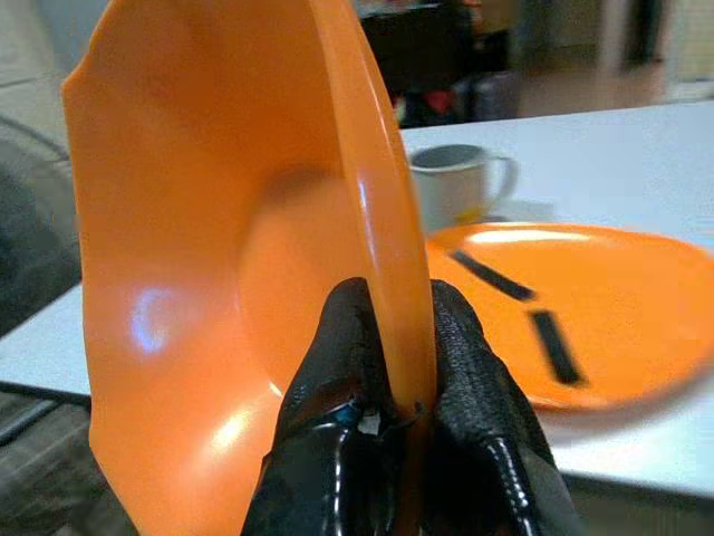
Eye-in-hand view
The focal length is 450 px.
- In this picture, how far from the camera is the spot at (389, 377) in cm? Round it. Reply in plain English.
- 6cm, roughly.
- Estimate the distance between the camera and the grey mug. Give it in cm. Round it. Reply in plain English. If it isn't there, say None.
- Its depth is about 43cm.
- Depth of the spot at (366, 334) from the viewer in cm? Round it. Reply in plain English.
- Roughly 7cm from the viewpoint.
